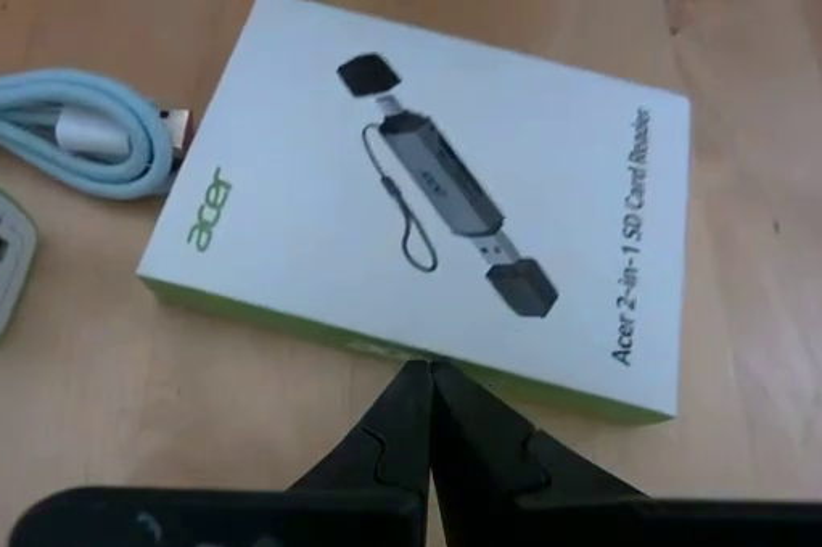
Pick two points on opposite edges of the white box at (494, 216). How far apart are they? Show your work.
Actual size: about 11.9 cm
Endpoints: (194, 138), (683, 265)
Size in pixels = sqrt((683 - 194)^2 + (265 - 138)^2) = 505 px
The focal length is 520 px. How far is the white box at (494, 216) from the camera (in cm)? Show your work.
Distance from the camera = focal length * actual size / size in pixels = 520 * 11.9 / 505 = 12.3 cm
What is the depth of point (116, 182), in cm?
12.6
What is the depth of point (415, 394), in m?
0.086
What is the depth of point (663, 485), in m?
0.121
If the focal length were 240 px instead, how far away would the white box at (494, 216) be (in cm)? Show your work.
Distance from the camera = focal length * actual size / size in pixels = 240 * 11.9 / 505 = 5.7 cm
